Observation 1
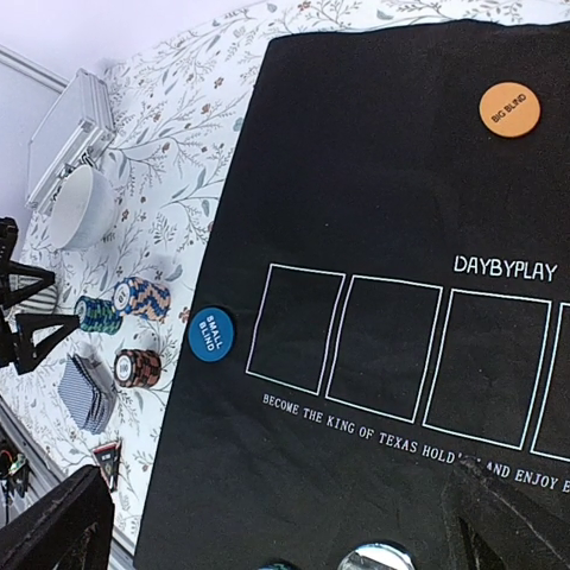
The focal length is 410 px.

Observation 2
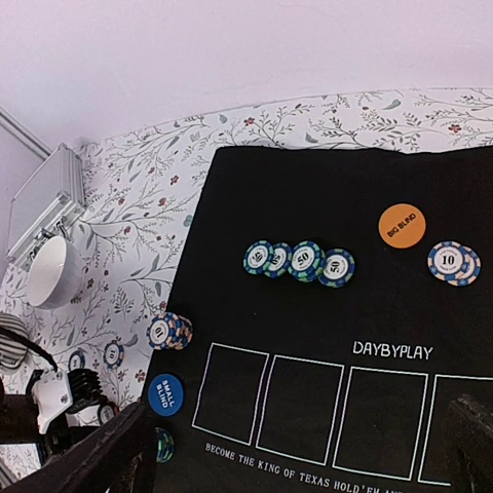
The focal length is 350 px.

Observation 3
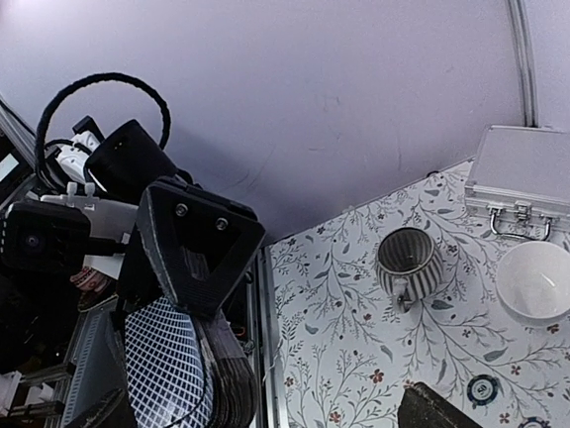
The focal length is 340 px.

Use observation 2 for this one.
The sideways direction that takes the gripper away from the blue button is right.
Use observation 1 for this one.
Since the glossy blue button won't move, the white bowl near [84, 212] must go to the right in the image to meet it.
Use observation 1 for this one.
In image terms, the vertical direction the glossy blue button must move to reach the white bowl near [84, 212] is up.
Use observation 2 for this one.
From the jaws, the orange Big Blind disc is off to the right as seen in the photo.
